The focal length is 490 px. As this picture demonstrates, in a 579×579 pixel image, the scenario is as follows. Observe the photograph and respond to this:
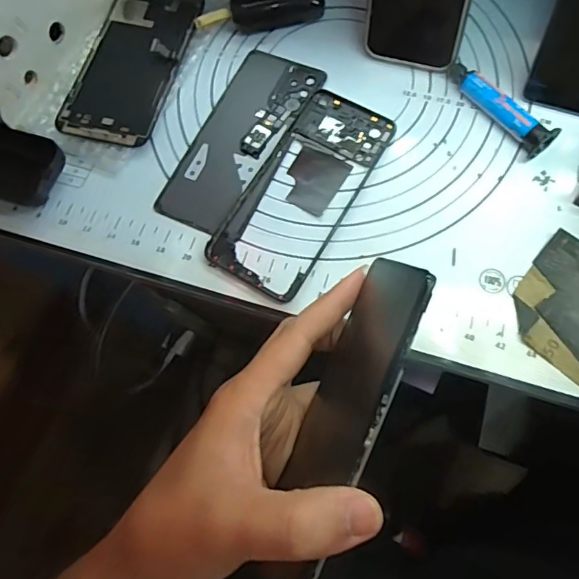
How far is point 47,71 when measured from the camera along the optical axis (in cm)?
39.1

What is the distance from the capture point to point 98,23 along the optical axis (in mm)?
408

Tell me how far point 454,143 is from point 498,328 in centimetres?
13.9

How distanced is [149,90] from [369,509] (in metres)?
0.335

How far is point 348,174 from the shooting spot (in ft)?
1.163

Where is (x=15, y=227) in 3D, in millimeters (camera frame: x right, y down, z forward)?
(-195, -48, 378)

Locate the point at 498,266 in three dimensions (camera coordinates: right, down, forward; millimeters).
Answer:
(142, -16, 321)

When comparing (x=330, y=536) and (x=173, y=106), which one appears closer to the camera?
(x=330, y=536)

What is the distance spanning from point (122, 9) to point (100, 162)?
0.154 metres

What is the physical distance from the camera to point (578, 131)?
0.330 meters

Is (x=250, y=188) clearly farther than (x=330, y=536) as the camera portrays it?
Yes

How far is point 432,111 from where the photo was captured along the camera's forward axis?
1.169 ft

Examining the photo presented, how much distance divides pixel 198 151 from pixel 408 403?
53.0cm

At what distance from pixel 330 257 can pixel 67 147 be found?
0.710ft

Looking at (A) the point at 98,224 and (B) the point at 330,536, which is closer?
(B) the point at 330,536

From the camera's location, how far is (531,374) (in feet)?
0.992

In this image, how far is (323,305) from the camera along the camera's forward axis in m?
0.254

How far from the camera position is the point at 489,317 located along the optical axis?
31.5cm

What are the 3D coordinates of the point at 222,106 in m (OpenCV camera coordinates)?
(-0.053, -0.147, 0.386)

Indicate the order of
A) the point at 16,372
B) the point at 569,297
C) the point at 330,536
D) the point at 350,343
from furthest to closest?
the point at 16,372 → the point at 569,297 → the point at 350,343 → the point at 330,536

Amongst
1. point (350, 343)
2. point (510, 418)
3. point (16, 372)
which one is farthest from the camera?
point (510, 418)

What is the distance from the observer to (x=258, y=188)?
0.361m

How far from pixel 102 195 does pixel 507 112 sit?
30.3 centimetres
